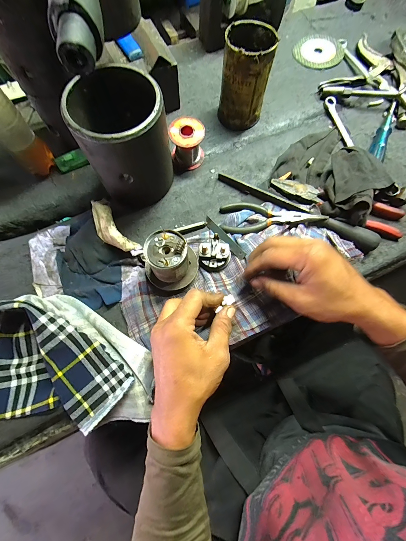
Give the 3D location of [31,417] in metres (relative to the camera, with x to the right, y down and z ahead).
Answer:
(-0.203, 0.174, 0.281)

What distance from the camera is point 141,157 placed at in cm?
28.2

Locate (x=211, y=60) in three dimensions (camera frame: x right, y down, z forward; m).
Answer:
(0.017, -0.429, 0.483)

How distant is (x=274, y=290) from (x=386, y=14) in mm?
772

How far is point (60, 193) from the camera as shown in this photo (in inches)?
14.95

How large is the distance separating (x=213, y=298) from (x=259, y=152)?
0.937 feet

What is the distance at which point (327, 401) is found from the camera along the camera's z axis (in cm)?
44.7

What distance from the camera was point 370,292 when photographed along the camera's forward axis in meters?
0.24

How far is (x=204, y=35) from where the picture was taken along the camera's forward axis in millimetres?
474

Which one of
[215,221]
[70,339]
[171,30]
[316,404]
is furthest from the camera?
[171,30]

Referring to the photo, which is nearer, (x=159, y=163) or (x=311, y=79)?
(x=159, y=163)

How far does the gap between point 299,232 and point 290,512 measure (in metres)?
0.34

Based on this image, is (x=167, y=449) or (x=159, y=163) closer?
(x=167, y=449)

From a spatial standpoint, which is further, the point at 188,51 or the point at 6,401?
the point at 188,51

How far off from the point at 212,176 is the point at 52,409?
0.39m

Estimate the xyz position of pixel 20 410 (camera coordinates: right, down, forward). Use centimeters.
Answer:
(-21.5, 16.6, 28.0)

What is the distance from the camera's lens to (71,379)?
28.4cm

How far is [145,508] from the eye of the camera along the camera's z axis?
9.28 inches

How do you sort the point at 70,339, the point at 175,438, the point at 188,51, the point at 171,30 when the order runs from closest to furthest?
the point at 175,438, the point at 70,339, the point at 188,51, the point at 171,30

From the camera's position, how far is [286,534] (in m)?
0.24

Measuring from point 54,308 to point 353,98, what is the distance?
2.011 ft

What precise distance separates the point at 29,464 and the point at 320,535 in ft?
3.97

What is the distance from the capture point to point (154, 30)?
384 mm
